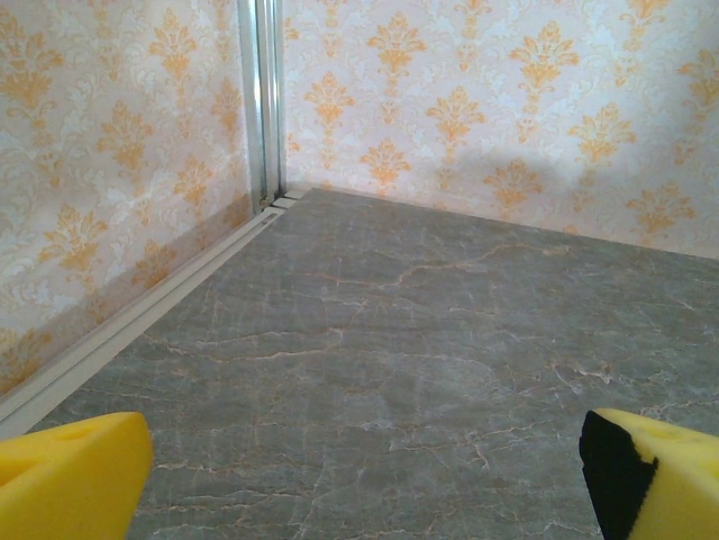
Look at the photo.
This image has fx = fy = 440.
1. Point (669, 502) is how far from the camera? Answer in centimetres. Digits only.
6.7
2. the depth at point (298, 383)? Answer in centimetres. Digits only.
26.6
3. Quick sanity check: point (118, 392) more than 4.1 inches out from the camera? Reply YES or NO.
YES
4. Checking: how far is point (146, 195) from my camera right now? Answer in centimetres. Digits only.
39.5
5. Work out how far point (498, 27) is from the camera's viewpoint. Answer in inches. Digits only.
16.2
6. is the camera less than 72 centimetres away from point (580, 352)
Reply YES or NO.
YES
